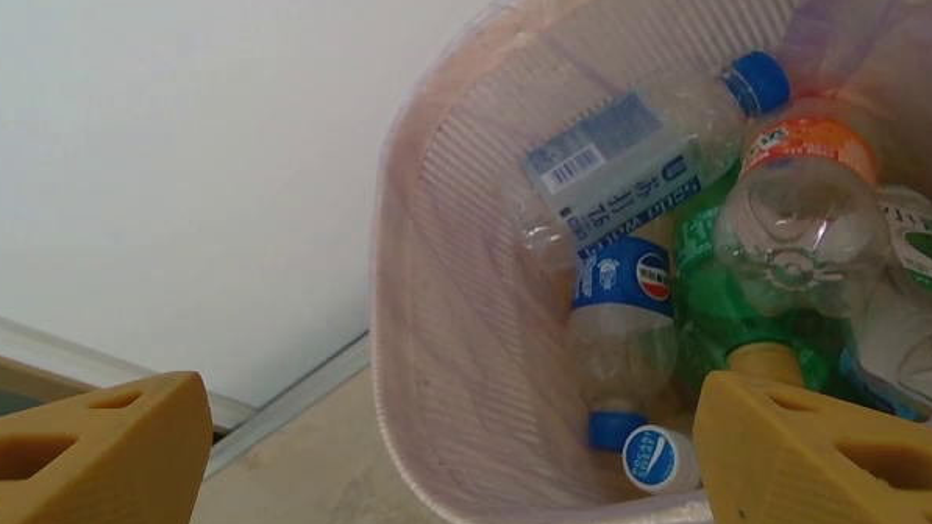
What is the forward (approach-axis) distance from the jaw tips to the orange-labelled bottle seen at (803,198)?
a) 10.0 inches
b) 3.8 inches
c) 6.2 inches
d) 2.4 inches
c
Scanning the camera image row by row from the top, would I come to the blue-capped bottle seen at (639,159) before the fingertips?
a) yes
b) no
a
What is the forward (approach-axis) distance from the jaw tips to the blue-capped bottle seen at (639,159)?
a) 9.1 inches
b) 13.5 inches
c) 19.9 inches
a
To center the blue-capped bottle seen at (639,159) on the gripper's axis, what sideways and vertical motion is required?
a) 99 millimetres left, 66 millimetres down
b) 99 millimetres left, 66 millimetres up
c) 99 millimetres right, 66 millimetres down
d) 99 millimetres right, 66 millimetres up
c
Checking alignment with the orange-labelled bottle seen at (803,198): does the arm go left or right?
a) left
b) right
b
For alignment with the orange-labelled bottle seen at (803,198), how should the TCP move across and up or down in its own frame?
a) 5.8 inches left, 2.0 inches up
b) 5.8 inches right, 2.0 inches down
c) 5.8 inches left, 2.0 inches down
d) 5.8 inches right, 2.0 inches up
b
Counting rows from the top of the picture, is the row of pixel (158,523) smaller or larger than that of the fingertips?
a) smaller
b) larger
b
